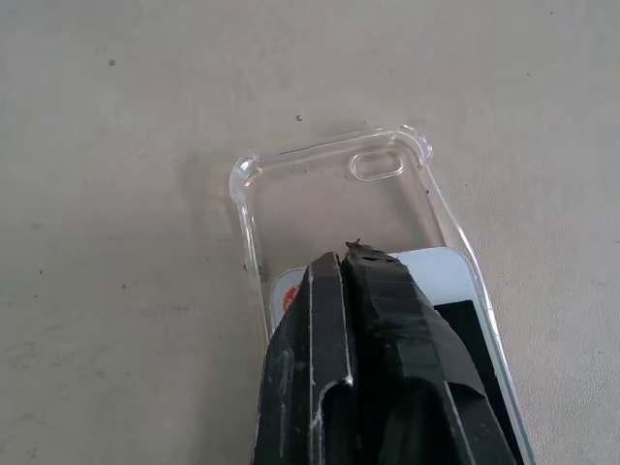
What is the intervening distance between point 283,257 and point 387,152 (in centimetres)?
4.6

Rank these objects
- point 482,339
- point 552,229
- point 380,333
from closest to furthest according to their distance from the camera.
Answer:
point 380,333, point 482,339, point 552,229

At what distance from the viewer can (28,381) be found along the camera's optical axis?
9.7 cm

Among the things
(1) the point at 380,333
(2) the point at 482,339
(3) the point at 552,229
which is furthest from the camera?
(3) the point at 552,229

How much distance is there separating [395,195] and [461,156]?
0.025 meters

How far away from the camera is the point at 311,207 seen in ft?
0.368

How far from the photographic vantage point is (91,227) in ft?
0.364

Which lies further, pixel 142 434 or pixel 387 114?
pixel 387 114

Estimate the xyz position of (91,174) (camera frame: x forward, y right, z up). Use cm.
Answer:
(11.6, -6.5, 1.8)

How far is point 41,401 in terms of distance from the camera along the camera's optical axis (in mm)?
95

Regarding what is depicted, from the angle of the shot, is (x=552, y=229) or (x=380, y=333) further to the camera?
(x=552, y=229)

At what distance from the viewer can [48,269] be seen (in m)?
0.107

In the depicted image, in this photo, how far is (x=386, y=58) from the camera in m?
0.128

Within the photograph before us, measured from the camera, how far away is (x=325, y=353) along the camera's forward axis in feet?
0.197

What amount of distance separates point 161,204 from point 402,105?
0.267 feet

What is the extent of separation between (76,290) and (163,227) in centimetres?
2.9

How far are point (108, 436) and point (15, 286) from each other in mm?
49

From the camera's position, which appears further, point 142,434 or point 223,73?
point 223,73

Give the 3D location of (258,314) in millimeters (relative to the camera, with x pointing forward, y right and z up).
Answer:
(103, -13, -22)

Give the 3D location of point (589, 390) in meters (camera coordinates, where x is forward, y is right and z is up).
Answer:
(0.095, 0.071, -0.040)

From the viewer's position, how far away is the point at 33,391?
0.315 ft

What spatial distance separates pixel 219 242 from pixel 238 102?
47mm

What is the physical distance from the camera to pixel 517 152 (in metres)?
0.117
